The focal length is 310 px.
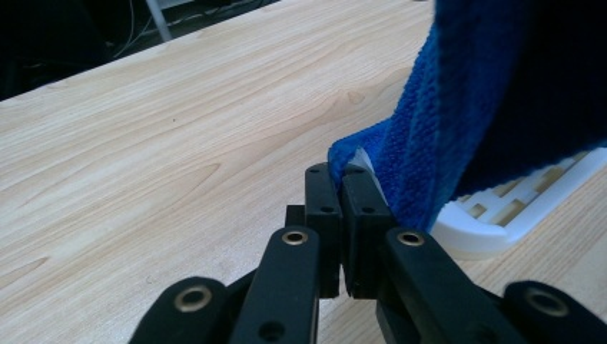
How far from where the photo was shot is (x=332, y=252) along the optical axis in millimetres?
81

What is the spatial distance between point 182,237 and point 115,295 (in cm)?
3.9

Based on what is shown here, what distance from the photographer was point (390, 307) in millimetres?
72

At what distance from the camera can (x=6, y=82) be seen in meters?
1.253

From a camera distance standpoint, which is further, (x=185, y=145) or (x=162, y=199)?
(x=185, y=145)

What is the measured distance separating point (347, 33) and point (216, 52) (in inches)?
4.65

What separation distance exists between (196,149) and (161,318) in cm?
16.1

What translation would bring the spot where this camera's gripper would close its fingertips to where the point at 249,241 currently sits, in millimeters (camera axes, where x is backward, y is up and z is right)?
(-43, -27, -37)

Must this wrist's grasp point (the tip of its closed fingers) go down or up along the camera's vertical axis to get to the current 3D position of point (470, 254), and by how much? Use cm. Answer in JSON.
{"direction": "down", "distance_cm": 2.9}

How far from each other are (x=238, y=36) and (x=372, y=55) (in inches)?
5.05

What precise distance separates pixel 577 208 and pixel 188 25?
1923 millimetres

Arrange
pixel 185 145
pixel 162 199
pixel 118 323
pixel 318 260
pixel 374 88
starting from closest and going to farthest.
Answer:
pixel 318 260, pixel 118 323, pixel 162 199, pixel 185 145, pixel 374 88

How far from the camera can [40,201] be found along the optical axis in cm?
18.3

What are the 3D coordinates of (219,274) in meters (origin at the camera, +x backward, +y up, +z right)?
(-0.147, -0.048, -0.040)

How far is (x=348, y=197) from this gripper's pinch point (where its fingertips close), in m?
0.026

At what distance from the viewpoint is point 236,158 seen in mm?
193

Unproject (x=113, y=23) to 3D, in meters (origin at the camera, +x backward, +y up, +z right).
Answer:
(-1.503, 0.726, -0.928)

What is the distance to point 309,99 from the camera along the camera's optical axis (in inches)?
8.82

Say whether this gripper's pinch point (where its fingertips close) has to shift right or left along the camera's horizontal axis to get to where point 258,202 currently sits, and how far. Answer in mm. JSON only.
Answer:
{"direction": "left", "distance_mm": 35}

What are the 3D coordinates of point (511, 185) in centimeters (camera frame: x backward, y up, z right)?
(-15.0, -0.6, 10.1)

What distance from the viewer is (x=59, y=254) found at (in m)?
0.160

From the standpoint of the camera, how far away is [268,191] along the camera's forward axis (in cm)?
17.5

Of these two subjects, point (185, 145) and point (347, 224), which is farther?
point (185, 145)

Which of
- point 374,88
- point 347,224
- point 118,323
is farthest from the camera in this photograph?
point 374,88

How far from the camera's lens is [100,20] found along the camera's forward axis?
58.14 inches

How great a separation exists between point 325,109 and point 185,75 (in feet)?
0.413
